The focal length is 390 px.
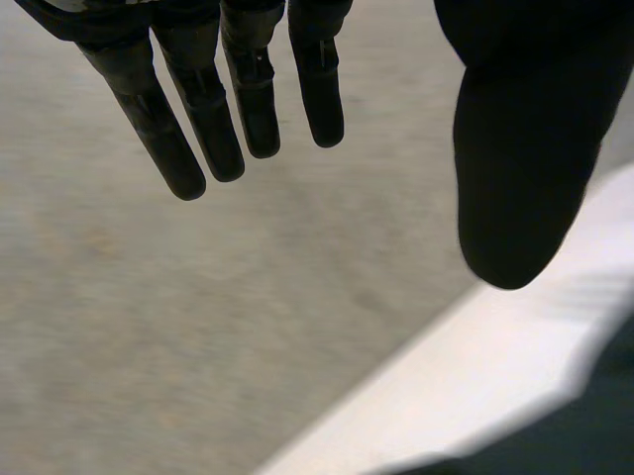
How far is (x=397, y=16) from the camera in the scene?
71.1 cm

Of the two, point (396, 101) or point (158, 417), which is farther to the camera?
point (396, 101)

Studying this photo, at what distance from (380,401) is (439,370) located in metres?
0.093

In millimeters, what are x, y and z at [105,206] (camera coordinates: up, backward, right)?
(50, -554, -304)

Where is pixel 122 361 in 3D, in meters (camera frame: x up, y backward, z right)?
(-0.169, -0.540, -0.273)

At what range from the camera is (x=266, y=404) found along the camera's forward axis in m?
0.584

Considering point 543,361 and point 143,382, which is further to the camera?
point 143,382

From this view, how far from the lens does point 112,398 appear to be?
20.94 inches

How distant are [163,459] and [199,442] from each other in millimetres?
51

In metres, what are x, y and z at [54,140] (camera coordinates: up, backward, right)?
(0.143, -0.546, -0.372)

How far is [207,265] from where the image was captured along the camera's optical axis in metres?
0.582

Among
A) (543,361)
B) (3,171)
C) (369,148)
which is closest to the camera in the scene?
(543,361)

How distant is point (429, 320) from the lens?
0.667 metres

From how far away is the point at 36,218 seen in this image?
0.530m

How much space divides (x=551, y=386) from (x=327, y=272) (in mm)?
344

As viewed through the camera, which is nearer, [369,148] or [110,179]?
[110,179]

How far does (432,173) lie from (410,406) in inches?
15.77

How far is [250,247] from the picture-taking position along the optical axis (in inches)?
23.63

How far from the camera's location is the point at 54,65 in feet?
1.822

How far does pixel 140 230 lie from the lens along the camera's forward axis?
563mm

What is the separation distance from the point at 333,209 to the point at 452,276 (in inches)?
9.65

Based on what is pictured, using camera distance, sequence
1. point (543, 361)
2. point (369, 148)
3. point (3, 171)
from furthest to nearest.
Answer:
point (369, 148), point (3, 171), point (543, 361)

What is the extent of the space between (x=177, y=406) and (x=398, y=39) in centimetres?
71.5
